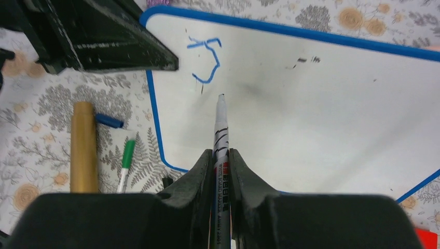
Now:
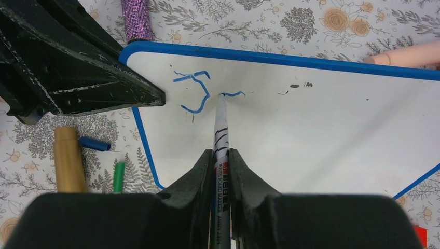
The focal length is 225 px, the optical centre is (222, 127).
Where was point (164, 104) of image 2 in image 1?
[176, 69]
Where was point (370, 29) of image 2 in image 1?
[386, 29]
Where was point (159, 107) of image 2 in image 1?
[172, 72]
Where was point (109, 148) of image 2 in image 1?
[122, 126]
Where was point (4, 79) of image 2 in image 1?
[38, 30]
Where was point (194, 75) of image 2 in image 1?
[207, 43]
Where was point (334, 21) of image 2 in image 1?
[349, 20]
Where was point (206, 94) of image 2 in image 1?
[217, 64]
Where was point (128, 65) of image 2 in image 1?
[147, 26]
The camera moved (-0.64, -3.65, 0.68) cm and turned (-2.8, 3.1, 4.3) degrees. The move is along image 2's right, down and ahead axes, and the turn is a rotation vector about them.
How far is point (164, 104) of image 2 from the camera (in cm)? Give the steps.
In image 1: (176, 69)
Lens distortion: small
With the camera's turn undone = (176, 69) rotated by (2.8, -3.1, -4.3) degrees = (158, 60)
Disparity in y = 60 - 104 = -44 px
Pixels from centre = 60 - 127 = -67 px
Depth = (focal length * move down - pixels from centre * move ahead) / disparity = (225 * (-3.65) - (-67) * 0.68) / (-44) = (-821.25 - (-45.56)) / (-44) = -775.69 / (-44) = 17.6 cm
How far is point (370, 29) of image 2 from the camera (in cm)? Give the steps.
In image 1: (386, 29)
Lens distortion: small
With the camera's turn undone = (386, 29) rotated by (2.8, -3.1, -4.3) degrees = (364, 8)
Disparity in y = 8 - 29 = -21 px
Pixels from centre = 8 - 127 = -119 px
Depth = (focal length * move down - pixels from centre * move ahead) / disparity = (225 * (-3.65) - (-119) * 0.68) / (-21) = (-821.25 - (-80.92)) / (-21) = -740.33 / (-21) = 35.3 cm
